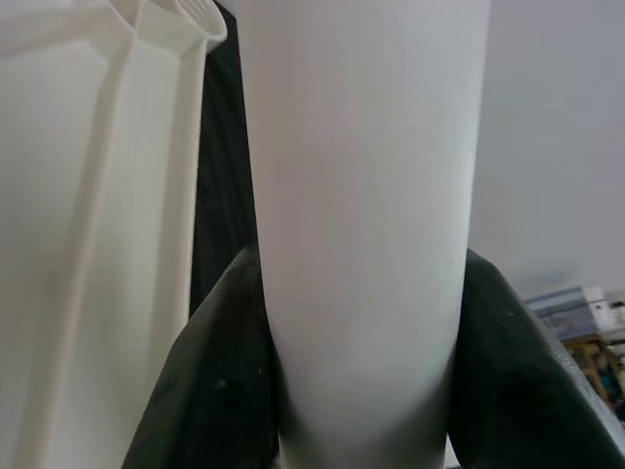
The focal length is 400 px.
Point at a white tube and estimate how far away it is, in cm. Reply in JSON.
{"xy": [363, 88], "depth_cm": 5.3}
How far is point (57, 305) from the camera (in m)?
0.197
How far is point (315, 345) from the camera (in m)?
0.059
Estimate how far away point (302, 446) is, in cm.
6.6
